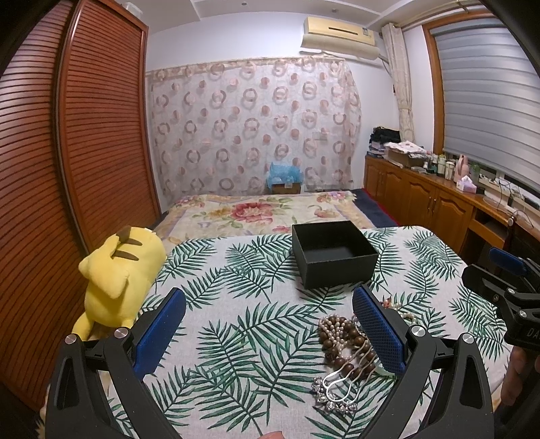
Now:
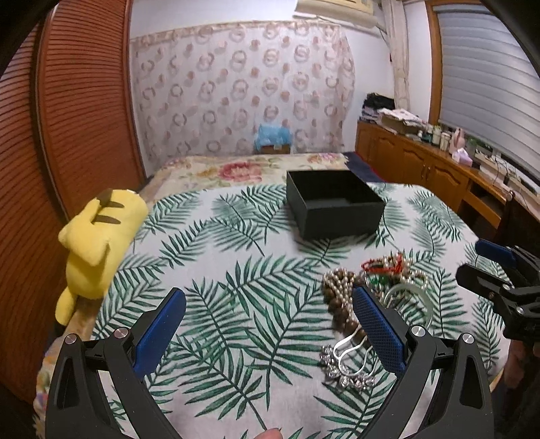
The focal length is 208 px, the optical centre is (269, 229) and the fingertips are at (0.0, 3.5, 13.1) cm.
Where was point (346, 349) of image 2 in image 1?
[334, 380]
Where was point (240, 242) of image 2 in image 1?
[250, 290]
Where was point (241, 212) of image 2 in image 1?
[251, 261]
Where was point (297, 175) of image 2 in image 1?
[300, 228]
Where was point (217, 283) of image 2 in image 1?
[230, 324]
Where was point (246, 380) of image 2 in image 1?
[251, 402]
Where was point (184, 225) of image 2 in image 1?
[201, 272]
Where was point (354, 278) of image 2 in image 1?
[345, 322]
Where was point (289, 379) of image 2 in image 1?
[285, 402]
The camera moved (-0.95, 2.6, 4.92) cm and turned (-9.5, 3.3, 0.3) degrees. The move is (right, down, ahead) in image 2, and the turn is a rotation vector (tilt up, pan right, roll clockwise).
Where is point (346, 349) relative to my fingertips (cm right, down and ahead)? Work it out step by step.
In image 1: (334, 380)
Lens distortion: too large to triangulate
Depth ≈ 16.8 cm
Right of the camera ≈ 7.5 cm
Down from the camera ≈ 11.6 cm
Offset = (right, down, depth) - fingertips = (7.5, 11.6, 16.8) - (0.0, 3.5, 13.1) = (7.5, 8.1, 3.7) cm
Between the fingers? no
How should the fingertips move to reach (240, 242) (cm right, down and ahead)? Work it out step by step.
In image 1: (250, 290)
Lens distortion: too large to triangulate
Depth ≈ 29.5 cm
Right of the camera = (x - centre x) · depth / focal length = (240 - 269) · 29.5 / 208 = -4.1 cm
Down from the camera = (y - centre y) · depth / focal length = (242 - 229) · 29.5 / 208 = 1.8 cm
Offset = (right, down, depth) - fingertips = (-4.1, 1.8, 29.5) - (0.0, 3.5, 13.1) = (-4.1, -1.7, 16.4) cm
Between the fingers? no
